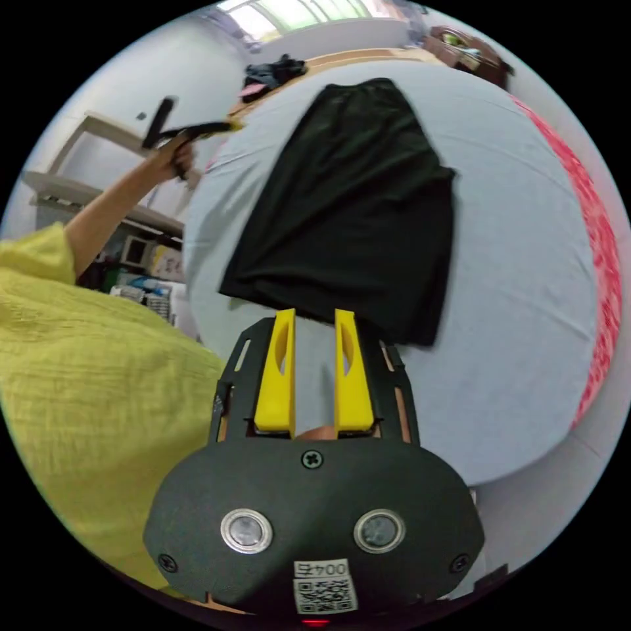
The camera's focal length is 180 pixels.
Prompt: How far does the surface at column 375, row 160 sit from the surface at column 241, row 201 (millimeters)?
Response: ~335 millimetres

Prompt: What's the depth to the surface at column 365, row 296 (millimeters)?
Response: I'd say 265 millimetres.

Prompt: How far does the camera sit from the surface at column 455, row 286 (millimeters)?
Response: Roughly 221 millimetres from the viewpoint.

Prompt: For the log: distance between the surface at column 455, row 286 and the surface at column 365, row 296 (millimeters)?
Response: approx 138 millimetres

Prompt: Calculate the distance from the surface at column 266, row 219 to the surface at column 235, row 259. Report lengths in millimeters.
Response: Close to 109 millimetres.

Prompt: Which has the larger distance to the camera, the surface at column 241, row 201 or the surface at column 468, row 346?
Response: My answer is the surface at column 241, row 201.

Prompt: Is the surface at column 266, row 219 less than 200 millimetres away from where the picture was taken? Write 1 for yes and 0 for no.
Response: 0

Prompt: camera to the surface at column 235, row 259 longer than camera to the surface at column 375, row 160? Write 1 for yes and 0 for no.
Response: 1

